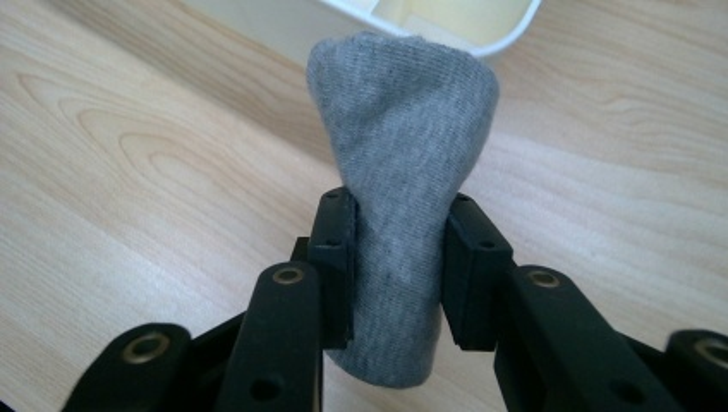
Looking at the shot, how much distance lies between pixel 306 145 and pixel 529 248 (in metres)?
0.126

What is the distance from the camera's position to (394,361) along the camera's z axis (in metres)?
0.092

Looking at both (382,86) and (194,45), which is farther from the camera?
(194,45)

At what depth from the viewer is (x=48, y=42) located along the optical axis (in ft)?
0.714

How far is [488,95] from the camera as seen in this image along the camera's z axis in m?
0.087

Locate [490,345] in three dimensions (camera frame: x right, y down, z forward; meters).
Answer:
(0.028, 0.030, 0.081)

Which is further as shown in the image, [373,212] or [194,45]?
[194,45]

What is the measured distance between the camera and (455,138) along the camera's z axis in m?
0.087

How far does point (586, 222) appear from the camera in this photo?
0.608ft

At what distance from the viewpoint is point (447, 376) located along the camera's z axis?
175 mm

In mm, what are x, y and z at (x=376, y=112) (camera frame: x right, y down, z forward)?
(3, -23, 89)

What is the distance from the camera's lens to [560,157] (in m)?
0.192

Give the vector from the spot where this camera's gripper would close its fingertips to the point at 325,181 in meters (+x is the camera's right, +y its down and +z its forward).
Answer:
(-0.028, -0.022, 0.082)

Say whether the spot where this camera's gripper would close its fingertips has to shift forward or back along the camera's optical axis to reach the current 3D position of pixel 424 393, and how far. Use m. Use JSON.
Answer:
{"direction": "forward", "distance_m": 0.062}

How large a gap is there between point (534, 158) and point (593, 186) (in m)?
0.032

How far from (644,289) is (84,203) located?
0.289 m

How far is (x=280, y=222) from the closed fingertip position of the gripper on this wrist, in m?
0.095

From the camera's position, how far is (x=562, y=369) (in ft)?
0.169

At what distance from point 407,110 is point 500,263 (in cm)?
4.0

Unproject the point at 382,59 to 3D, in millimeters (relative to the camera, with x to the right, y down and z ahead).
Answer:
(4, -33, 84)

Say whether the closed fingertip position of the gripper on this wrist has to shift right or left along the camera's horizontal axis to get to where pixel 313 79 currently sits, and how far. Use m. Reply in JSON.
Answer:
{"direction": "left", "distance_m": 0.022}

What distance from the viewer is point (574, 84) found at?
19.9 centimetres

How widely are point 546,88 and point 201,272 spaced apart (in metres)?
0.206

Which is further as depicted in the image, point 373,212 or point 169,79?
point 169,79

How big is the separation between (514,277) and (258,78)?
18.2cm
